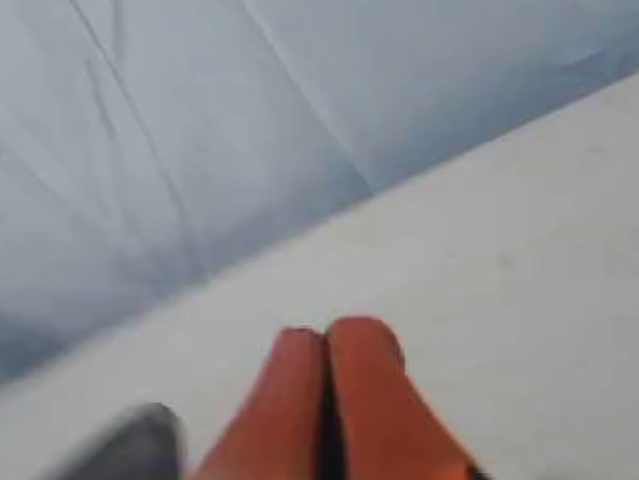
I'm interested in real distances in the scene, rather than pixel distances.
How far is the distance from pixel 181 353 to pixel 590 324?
1.217 ft

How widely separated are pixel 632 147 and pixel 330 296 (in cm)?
24.2

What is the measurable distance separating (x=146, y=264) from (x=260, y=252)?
0.412 feet

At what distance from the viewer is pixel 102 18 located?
744 millimetres

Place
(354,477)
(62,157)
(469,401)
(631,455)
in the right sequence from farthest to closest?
(62,157) > (469,401) > (631,455) > (354,477)

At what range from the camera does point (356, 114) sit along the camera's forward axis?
76.2 cm

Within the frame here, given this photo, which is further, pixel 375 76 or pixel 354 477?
pixel 375 76

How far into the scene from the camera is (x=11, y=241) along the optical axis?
2.965ft

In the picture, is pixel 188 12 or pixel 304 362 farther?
pixel 188 12

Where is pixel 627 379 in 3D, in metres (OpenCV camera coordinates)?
(0.148, 0.066, 0.415)

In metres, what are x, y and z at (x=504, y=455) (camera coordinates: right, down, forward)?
(0.090, 0.103, 0.424)

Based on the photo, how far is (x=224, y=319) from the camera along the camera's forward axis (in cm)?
72.3

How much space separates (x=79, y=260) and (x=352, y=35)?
1.283 feet

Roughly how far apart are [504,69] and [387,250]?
0.20m

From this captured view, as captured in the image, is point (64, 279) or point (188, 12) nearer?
point (188, 12)

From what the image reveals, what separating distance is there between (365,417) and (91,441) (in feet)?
2.09

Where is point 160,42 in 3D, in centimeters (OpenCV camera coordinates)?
(-14.3, -17.7, 75.0)

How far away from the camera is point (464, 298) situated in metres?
0.55

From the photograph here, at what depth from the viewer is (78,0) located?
0.74m

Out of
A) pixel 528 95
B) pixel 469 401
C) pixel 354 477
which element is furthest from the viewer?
pixel 528 95

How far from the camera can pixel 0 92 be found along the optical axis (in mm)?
802

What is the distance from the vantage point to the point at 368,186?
80.4 centimetres

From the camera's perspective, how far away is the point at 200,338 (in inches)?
28.42
